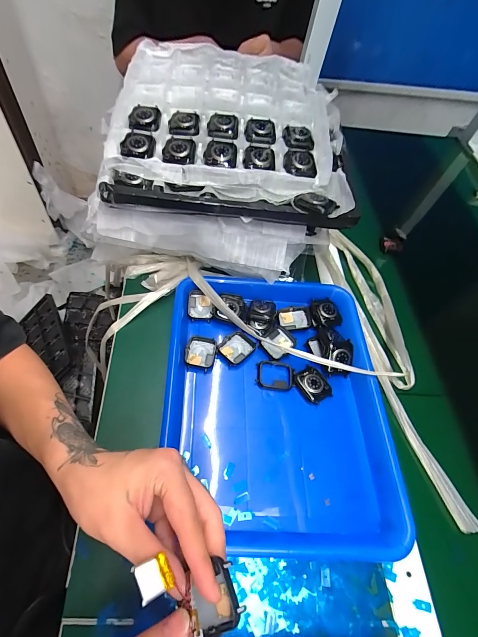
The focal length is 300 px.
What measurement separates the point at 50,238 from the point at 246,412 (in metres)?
1.34

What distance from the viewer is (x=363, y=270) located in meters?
0.53

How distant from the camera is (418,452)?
0.36m

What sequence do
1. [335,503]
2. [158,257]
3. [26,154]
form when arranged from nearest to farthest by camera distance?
1. [335,503]
2. [158,257]
3. [26,154]

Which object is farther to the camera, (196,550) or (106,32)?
(106,32)

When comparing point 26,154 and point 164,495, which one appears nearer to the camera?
point 164,495

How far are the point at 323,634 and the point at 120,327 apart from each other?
39.1 centimetres

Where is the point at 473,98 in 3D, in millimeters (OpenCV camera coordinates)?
(772, -716, 1220)

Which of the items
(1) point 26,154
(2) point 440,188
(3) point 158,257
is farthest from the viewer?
(1) point 26,154

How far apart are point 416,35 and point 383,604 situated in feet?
4.89

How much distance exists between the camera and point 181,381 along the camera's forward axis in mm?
362

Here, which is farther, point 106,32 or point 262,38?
point 106,32

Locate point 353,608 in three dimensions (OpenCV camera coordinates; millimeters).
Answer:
(105, 269, 255)

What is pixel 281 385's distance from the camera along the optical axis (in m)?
0.37

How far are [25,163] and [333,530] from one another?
4.698 ft

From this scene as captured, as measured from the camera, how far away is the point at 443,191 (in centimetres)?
87.7

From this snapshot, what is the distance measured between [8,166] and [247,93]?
42.59 inches

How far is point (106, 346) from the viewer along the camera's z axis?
15.55 inches

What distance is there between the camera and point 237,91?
1.515 feet

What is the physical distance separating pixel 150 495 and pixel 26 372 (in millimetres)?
197

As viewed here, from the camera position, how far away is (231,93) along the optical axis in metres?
0.46

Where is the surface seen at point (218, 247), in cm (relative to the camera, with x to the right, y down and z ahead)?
(-3.0, -8.7, 40.6)

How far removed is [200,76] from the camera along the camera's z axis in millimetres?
484
